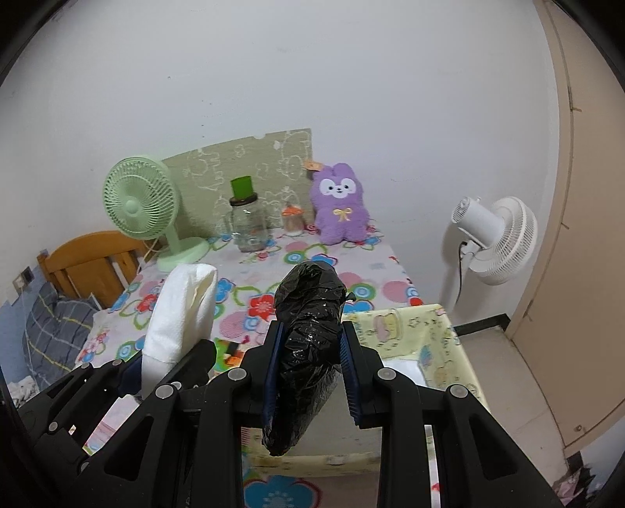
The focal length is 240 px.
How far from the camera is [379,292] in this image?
431 mm

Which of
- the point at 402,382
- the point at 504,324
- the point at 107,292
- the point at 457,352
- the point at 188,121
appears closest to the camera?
the point at 402,382

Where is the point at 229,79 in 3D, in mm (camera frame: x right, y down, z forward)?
(-224, -518, 481)

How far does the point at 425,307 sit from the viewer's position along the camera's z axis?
0.824ft

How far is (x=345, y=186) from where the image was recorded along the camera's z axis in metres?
0.586

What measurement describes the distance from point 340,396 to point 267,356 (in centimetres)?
21.9

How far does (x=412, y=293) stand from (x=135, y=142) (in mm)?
882

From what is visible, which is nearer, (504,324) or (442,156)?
(442,156)

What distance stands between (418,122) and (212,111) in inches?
23.50

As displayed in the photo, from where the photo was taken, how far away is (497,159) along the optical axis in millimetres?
601

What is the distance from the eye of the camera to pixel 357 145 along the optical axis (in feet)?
1.997

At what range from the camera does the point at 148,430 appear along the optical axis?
0.165 feet

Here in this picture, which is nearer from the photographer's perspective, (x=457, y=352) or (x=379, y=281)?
(x=457, y=352)

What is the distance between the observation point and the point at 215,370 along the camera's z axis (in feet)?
0.972

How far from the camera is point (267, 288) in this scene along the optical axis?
0.480 meters

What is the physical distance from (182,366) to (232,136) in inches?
25.68

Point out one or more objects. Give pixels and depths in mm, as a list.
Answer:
- pale yellow fabric bin [438, 332]: 238 mm
- white towel [180, 313]: 106 mm
- purple plush rabbit [342, 207]: 575 mm
- crumpled black plastic bag [309, 336]: 102 mm
- white floor fan [496, 238]: 545 mm

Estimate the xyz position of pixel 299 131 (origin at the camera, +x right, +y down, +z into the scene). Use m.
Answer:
(-0.030, -0.375, 0.585)
